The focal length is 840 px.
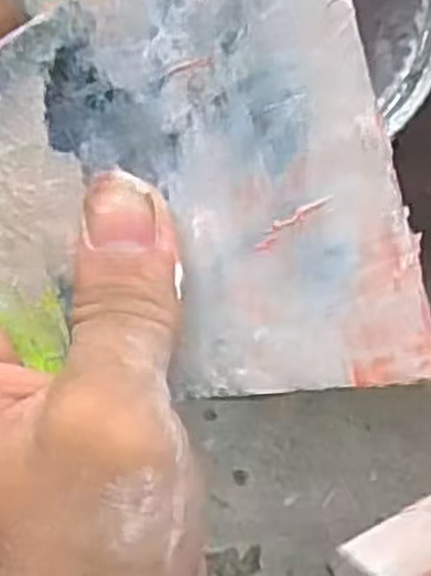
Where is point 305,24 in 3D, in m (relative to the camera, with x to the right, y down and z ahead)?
(0.019, -0.056, 0.185)

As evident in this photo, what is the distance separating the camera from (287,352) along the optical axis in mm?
203

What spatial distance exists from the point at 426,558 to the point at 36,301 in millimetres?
137

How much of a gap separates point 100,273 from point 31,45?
5.0 cm

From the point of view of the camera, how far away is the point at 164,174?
191mm

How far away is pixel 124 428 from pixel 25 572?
35 mm

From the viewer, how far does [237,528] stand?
57.9cm

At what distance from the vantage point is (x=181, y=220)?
194 mm

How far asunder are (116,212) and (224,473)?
42.5 cm

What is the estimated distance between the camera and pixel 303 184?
0.19m

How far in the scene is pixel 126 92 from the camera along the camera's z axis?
0.608 feet

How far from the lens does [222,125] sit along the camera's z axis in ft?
0.62

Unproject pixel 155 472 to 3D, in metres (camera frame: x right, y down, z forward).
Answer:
(-0.011, 0.035, 0.157)

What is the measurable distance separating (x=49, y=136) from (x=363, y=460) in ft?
1.49

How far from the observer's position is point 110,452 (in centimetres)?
15.3

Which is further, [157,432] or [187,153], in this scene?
[187,153]

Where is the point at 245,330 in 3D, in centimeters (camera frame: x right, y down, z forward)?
(0.7, 1.0, 20.1)

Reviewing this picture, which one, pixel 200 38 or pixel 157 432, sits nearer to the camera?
pixel 157 432

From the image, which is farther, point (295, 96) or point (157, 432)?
point (295, 96)

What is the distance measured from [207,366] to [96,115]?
64 millimetres

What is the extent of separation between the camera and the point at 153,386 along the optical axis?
0.16 m
